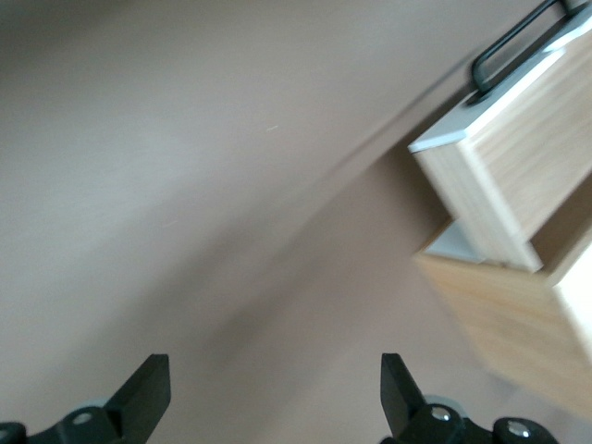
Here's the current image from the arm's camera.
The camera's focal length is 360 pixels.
Input: Can you measure point 139,109 to point 222,352? Report lengths in mm. Tell me briefly.
Output: roughly 295 mm
Input: please estimate depth for point 139,109
Report lengths in mm. Tell me briefly.
Output: 384 mm or so.
Input: For the log: distance between point 125,354 and point 326,391? Report lengths in mm. Tell me briefly.
Output: 262 mm or so.
Input: What's the distance to point 326,391 from the camera position? Report lengths in mm. Tell me briefly.
Output: Around 488 mm.
Input: Tell me how far into the scene point 125,354 sits, measured from the camera. Report lengths in mm. Tell me briefly.
Output: Somewhere near 399 mm.
Input: Camera-to-point 296,155 range? Report lengths in mm. Tell me briefly.
Output: 448 mm.
Input: Could you estimate how far point 222,352 is from the camera? Report lengths in mm. Tell me briefly.
Output: Roughly 436 mm from the viewpoint.
